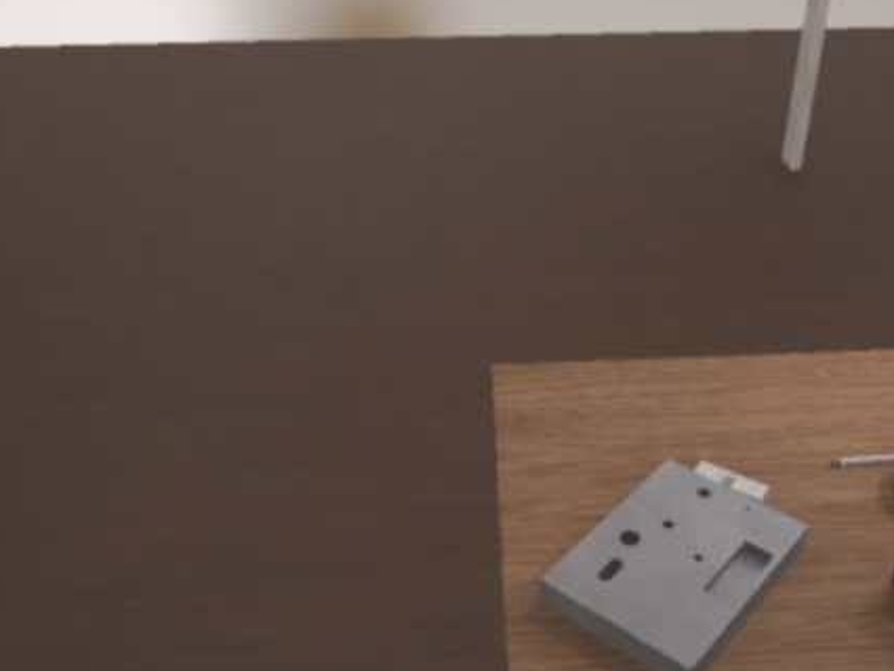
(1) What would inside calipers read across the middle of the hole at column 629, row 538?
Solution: 2.0 centimeters
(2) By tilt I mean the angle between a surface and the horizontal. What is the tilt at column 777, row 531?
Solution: 0 deg
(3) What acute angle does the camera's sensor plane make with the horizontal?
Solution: 57 deg
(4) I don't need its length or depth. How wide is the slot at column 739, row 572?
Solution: 3.1 centimeters
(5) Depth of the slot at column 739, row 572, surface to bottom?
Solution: 1.3 centimeters
